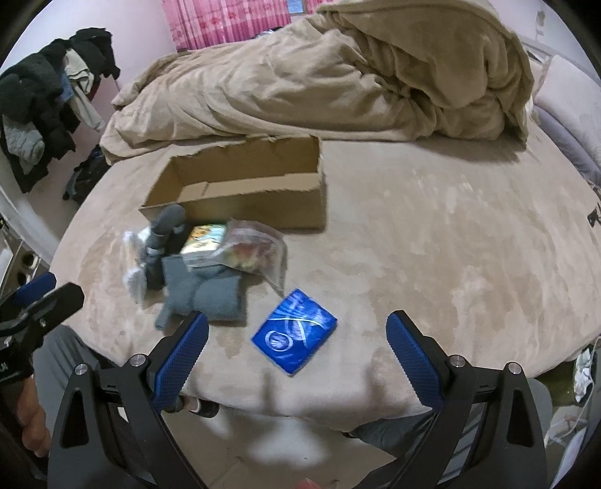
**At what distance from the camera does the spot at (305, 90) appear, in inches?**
approximately 13.8in

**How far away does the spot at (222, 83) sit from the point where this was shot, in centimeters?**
approximately 39.1cm

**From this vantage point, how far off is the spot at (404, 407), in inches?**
approximately 6.7in

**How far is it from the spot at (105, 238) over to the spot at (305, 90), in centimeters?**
approximately 47.4cm

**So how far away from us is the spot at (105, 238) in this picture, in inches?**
approximately 13.3in

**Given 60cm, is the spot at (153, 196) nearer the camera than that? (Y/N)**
Y

